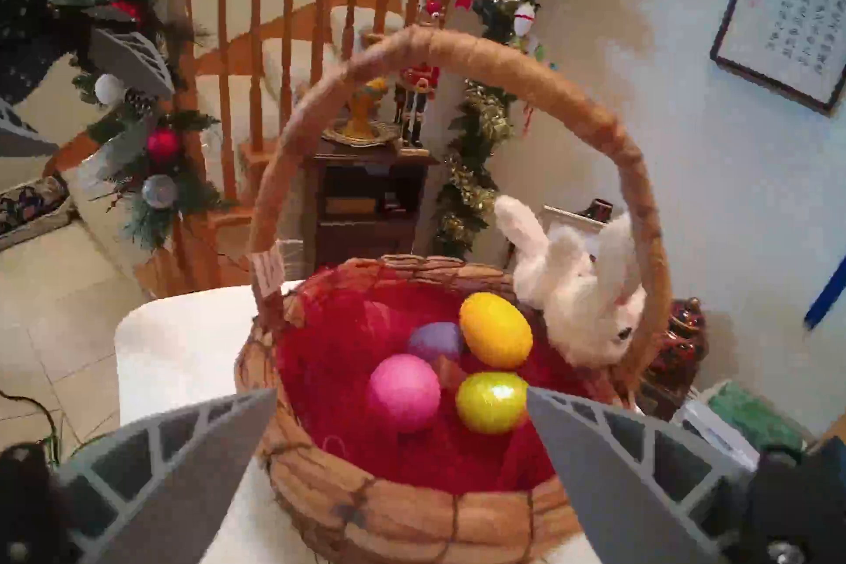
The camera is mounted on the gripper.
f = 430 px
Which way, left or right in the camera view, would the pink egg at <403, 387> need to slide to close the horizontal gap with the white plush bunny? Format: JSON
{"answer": "right"}
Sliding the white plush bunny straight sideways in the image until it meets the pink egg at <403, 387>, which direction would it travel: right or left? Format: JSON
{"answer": "left"}
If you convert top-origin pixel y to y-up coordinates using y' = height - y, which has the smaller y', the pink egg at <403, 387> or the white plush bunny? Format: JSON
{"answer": "the pink egg"}
